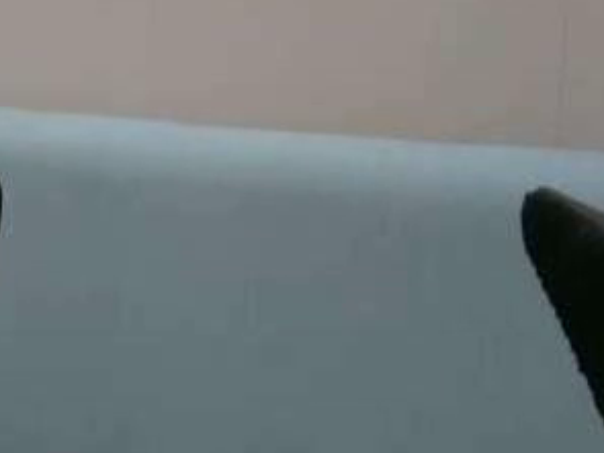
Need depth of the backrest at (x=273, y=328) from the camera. 74.9 cm
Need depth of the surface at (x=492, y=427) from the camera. 71.2 cm
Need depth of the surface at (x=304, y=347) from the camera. 74.4 cm
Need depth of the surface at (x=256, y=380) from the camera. 76.1 cm
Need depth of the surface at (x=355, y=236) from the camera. 71.8 cm
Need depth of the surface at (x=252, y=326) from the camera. 75.4 cm
